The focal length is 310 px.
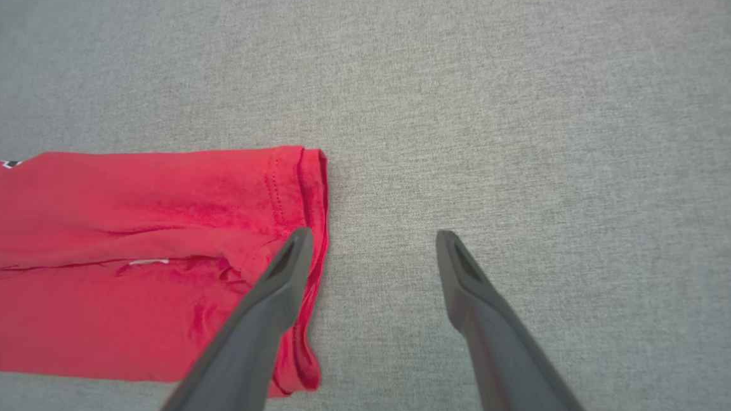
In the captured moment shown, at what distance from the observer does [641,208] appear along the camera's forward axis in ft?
0.470

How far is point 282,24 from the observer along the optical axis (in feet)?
0.670

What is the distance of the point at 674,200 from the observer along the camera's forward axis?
142 millimetres

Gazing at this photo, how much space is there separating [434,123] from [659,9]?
141 mm

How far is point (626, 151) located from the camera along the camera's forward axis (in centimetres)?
14.9

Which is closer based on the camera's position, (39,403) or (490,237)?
(490,237)

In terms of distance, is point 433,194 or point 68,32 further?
point 68,32

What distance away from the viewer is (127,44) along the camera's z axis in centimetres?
23.1

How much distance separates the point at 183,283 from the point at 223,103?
0.369 ft

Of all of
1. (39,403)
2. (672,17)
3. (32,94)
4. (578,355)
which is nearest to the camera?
(578,355)

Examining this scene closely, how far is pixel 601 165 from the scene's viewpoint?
15.0cm

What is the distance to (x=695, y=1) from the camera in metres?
0.163

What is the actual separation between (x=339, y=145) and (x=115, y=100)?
0.175m

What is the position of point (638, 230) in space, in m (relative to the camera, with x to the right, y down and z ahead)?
(0.126, 0.012, 0.142)

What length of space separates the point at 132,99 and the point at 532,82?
0.258 m

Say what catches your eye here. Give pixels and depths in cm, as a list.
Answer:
- red hem (318,222): 16.2 cm

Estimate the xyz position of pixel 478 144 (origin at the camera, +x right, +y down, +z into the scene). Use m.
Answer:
(0.058, -0.031, 0.162)

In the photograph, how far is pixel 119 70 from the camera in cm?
22.4
